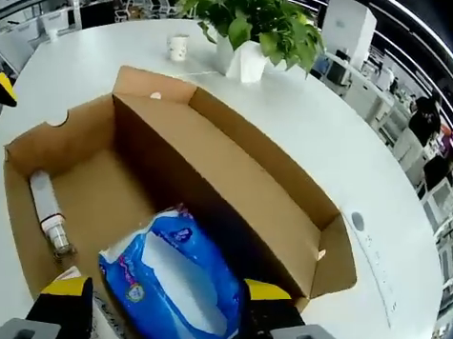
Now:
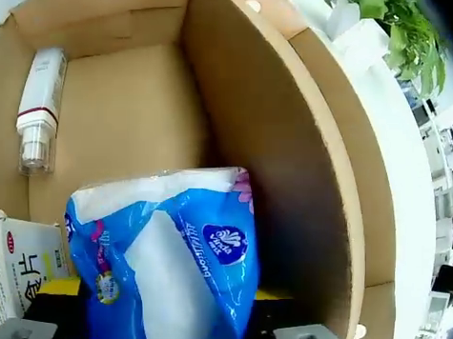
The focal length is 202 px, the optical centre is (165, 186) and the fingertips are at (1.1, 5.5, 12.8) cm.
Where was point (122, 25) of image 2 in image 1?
[80, 142]
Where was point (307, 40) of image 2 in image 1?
[200, 98]
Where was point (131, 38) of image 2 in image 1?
[87, 150]
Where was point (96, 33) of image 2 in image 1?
[65, 154]
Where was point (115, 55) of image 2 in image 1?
[81, 165]
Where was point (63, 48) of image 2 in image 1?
[45, 169]
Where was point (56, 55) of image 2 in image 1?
[46, 176]
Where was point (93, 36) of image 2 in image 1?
[64, 156]
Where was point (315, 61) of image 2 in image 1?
[212, 111]
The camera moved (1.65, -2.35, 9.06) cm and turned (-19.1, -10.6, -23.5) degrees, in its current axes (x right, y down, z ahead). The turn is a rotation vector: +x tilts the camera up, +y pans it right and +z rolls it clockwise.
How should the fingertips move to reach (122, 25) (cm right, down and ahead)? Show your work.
Same point in image 1: (80, 142)
Lens distortion: too large to triangulate
Estimated depth ≈ 13.4 cm
Right of the camera ≈ -3.8 cm
Down from the camera ≈ -14.4 cm
From the fingertips = (right, down, depth) - fingertips = (-3.8, -14.4, 13.4) - (1.1, 5.5, 12.8) = (-4.9, -19.9, 0.6) cm
Between the fingers? no
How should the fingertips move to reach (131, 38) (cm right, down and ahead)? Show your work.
Same point in image 1: (87, 150)
Lens distortion: too large to triangulate
Estimated depth ≈ 15.0 cm
Right of the camera ≈ -3.2 cm
Down from the camera ≈ -13.9 cm
From the fingertips = (right, down, depth) - fingertips = (-3.2, -13.9, 15.0) - (1.1, 5.5, 12.8) = (-4.3, -19.4, 2.2) cm
Between the fingers? no
